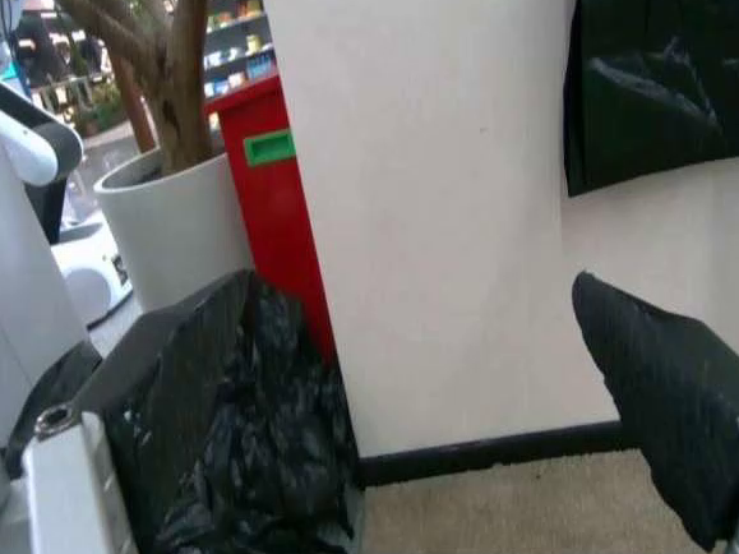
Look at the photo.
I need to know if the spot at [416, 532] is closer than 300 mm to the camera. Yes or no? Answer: no
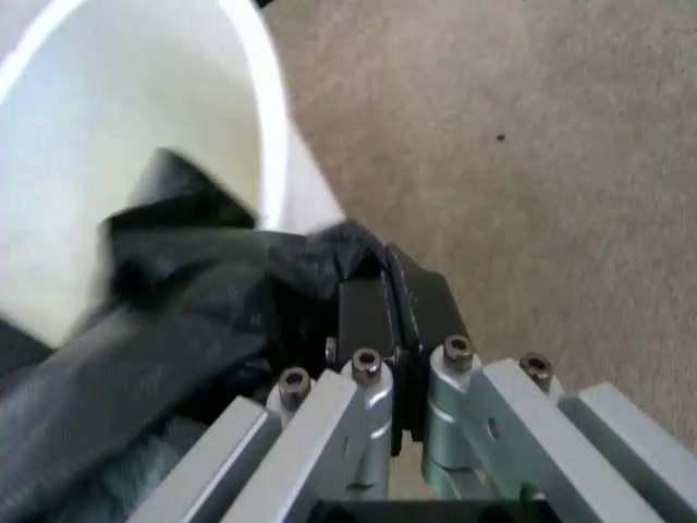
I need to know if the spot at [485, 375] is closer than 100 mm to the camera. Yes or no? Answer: yes
